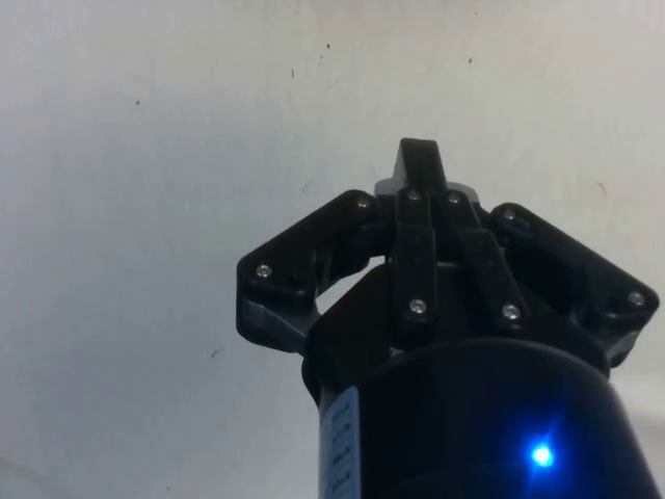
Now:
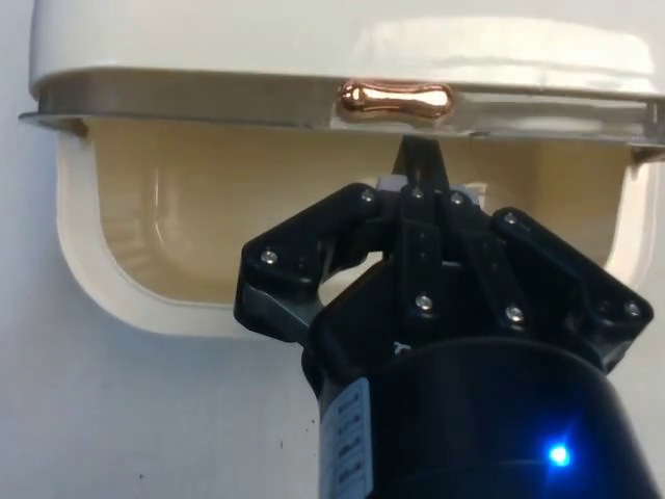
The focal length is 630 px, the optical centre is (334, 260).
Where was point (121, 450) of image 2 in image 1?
[112, 78]
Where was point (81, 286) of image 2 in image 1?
out of view
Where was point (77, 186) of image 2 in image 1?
out of view
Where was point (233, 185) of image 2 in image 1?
out of view
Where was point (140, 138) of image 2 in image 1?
out of view
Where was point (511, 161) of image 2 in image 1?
out of view
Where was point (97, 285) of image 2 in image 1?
out of view
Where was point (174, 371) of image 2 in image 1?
out of view
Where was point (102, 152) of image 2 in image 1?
out of view
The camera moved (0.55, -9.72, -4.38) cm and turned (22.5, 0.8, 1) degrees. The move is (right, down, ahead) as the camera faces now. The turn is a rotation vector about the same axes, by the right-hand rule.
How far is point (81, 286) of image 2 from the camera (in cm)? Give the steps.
Same point in image 1: out of view, so can't triangulate
Depth: about 38.7 cm
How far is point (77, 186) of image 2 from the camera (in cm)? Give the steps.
Same point in image 1: out of view, so can't triangulate
Depth: about 38.8 cm
